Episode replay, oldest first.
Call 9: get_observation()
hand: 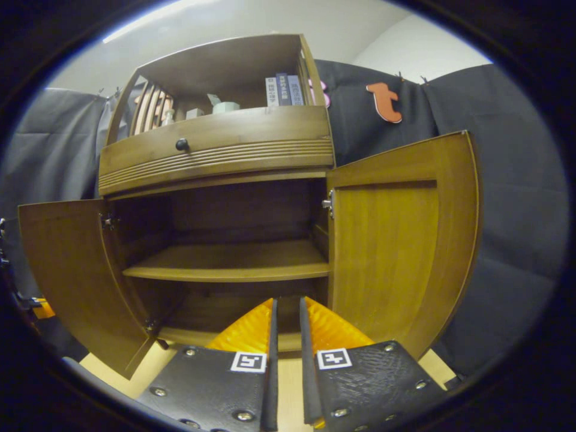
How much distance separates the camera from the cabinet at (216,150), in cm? 28.7 centimeters
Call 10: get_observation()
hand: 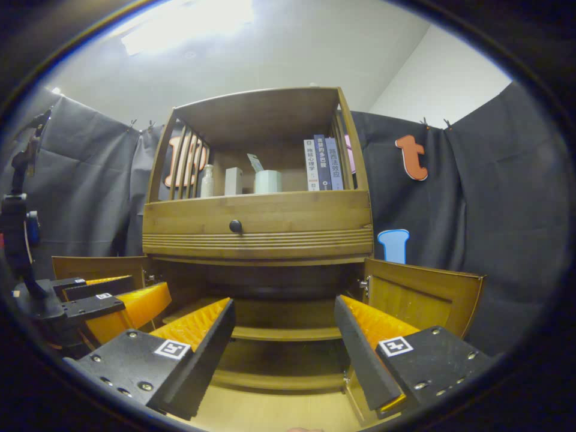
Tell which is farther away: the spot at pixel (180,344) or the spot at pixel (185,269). The spot at pixel (185,269)
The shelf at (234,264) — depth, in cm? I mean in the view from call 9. 43.1 centimeters
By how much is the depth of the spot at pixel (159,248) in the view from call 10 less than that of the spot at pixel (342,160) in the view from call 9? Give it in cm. 34.8 centimeters
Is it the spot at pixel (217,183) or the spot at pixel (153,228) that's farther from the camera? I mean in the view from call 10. The spot at pixel (217,183)
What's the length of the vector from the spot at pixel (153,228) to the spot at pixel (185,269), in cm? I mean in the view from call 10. 22.2 centimeters
